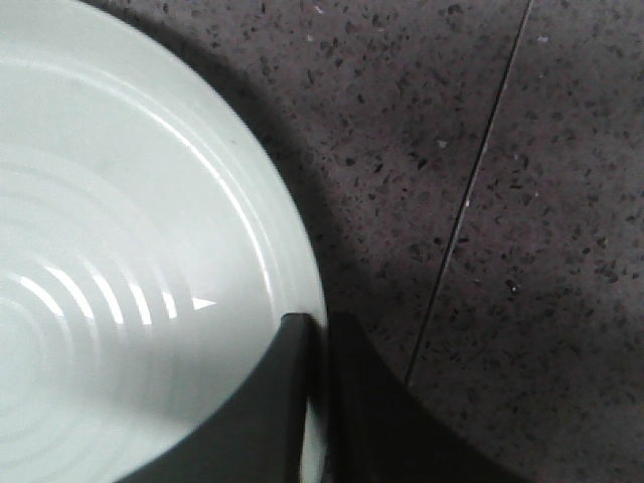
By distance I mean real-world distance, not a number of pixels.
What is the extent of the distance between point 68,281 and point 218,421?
3.36 inches

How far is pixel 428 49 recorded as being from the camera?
0.131 metres

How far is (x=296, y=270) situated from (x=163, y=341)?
4.9cm

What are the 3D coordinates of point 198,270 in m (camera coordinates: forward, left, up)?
(0.139, 0.034, -0.013)

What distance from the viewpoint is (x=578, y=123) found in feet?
0.439

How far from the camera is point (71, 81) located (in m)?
0.129

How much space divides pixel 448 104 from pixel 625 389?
3.61 inches

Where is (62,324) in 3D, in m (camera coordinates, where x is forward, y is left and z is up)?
(0.137, 0.071, -0.027)

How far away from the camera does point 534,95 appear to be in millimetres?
132

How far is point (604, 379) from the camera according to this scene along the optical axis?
136 mm

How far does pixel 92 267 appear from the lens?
13.7 cm

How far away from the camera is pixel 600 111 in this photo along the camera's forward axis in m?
0.134

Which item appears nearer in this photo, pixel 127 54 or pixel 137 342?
pixel 127 54

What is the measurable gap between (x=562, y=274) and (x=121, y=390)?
12.5 cm

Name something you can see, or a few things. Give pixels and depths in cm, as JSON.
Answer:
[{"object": "plate", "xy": [122, 253], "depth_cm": 13.8}]

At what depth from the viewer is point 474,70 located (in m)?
0.131
